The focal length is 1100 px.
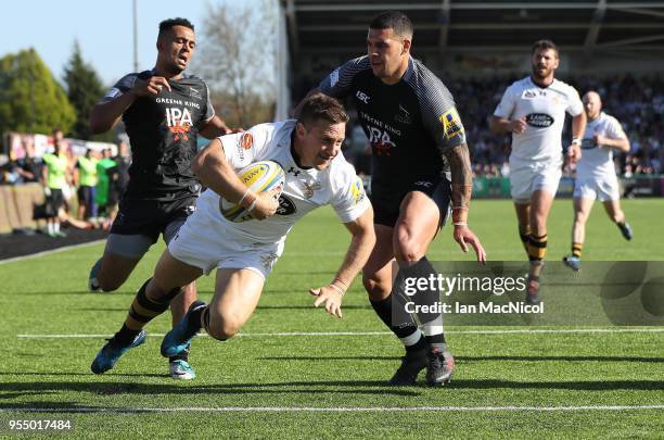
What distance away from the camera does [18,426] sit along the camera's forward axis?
5359mm

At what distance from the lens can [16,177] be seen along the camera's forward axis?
111 ft

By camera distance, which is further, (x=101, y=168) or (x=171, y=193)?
(x=101, y=168)

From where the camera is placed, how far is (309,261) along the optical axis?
17094 mm

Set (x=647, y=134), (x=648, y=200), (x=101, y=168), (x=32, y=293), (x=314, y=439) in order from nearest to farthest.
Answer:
(x=314, y=439), (x=32, y=293), (x=101, y=168), (x=648, y=200), (x=647, y=134)

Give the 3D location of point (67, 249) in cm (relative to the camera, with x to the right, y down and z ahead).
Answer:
(-499, 55, 2073)

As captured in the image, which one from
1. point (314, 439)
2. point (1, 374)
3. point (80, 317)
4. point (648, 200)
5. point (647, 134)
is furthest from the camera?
point (647, 134)

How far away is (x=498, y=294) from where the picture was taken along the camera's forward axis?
9.66 metres

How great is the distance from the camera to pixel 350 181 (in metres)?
5.95

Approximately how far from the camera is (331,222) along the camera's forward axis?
31344 mm

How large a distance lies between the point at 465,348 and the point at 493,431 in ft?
9.46

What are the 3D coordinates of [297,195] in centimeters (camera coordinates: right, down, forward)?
(-19, -14, 596)

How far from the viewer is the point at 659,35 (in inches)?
2616

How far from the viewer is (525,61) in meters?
67.8

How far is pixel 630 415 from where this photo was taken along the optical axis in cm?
552

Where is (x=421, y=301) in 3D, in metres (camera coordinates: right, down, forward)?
(0.57, 0.52, 7.04)

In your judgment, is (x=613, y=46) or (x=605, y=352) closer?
(x=605, y=352)

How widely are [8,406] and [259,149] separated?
194cm

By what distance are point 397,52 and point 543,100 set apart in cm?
494

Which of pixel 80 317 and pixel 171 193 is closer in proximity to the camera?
pixel 171 193

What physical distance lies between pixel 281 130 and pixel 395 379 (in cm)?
174

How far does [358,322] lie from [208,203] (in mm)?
3758

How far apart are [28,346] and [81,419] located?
311 cm
